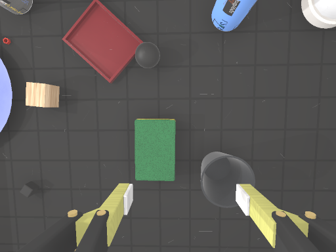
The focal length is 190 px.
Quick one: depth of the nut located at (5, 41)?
approx. 0.354 metres
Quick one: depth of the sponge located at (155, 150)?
approx. 0.337 metres
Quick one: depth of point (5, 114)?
approx. 0.350 metres
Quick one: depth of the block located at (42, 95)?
approx. 0.322 metres
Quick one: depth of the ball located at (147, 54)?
approx. 0.308 metres
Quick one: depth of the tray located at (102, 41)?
approx. 0.347 metres
